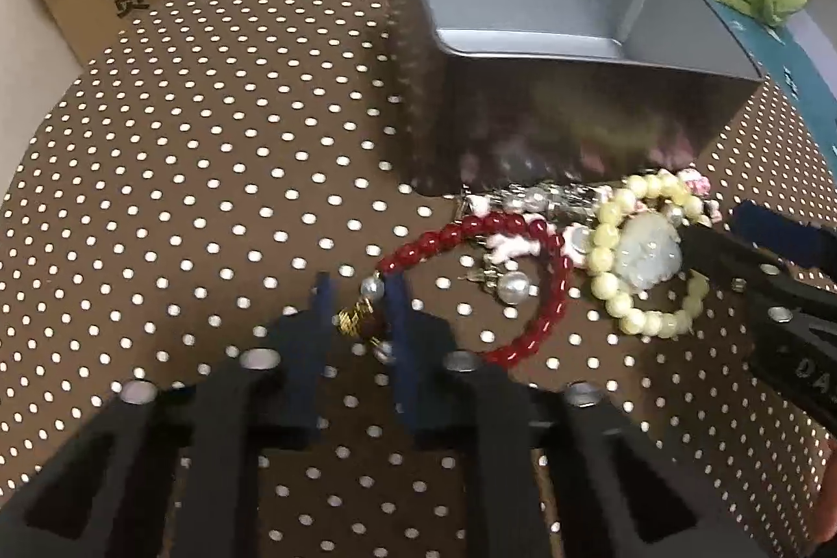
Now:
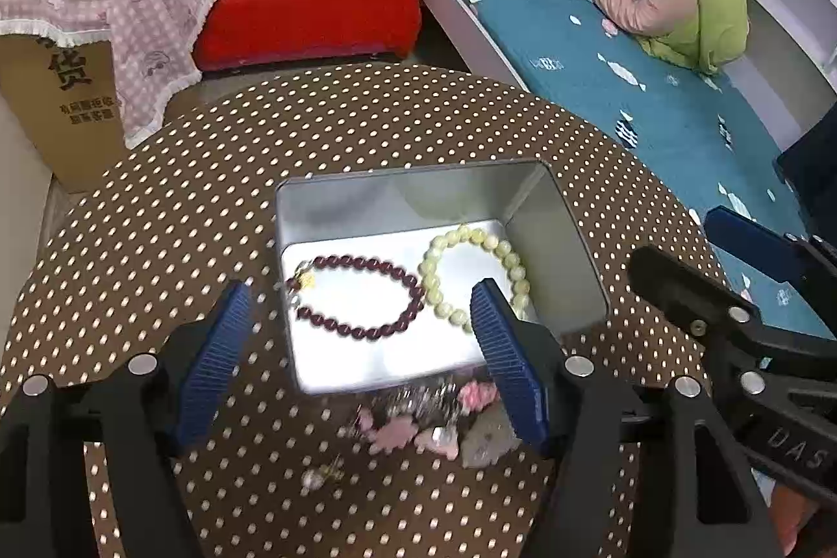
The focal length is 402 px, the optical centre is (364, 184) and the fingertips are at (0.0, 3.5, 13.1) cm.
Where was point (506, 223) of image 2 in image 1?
[626, 40]
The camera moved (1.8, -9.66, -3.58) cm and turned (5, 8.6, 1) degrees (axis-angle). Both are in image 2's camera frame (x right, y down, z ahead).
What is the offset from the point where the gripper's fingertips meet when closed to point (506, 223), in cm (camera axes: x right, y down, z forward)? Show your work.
Match in image 1: (626, 40)
Lens distortion: too large to triangulate
Estimated depth ≈ 24.6 cm
Right of the camera ≈ 9.1 cm
Down from the camera ≈ 2.5 cm
Offset = (right, down, depth) - fingertips = (9.1, 2.5, 24.6) - (0.0, 3.5, 13.1) = (9.1, -1.0, 11.5) cm
Between the fingers? no
